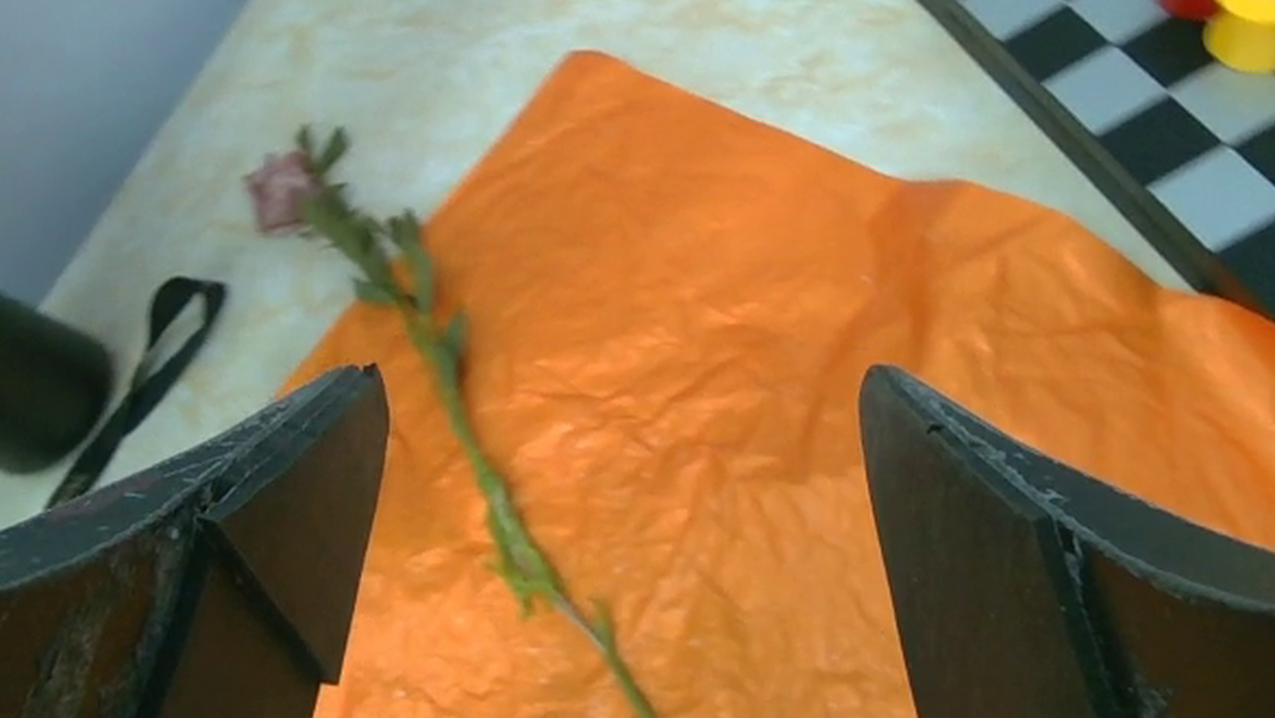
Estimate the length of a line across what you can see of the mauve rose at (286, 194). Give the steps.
Physical size ≈ 5.0 cm
Endpoints: (275, 155), (297, 228)
Apparent size = √((297 − 275)² + (228 − 155)²) = 76 px
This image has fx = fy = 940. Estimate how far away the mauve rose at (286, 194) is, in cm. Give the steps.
Depth = focal length × physical size / apparent size = 940 × 5.0 / 76 = 61.8 cm
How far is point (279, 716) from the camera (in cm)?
10.5
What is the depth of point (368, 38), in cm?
71.5
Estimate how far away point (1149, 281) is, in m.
0.393
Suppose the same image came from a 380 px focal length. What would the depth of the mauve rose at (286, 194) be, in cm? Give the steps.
Depth = focal length × physical size / apparent size = 380 × 5.0 / 76 = 25.0 cm
